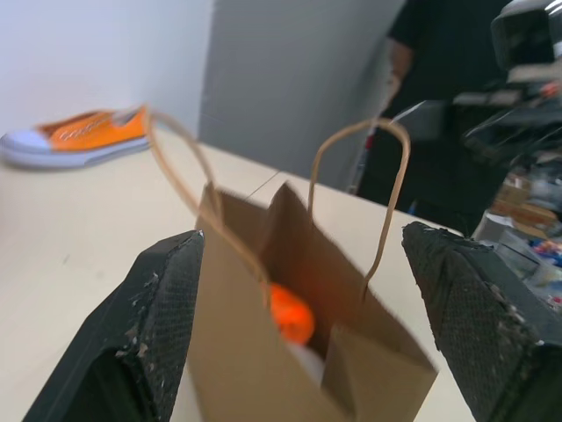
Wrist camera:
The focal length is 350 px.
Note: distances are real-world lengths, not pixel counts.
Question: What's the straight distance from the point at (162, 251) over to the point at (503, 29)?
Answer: 30.2 cm.

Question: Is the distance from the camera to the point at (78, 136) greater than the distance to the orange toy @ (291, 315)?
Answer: Yes.

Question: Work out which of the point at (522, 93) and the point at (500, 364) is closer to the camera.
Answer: The point at (500, 364).

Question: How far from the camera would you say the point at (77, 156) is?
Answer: 58.0 cm.

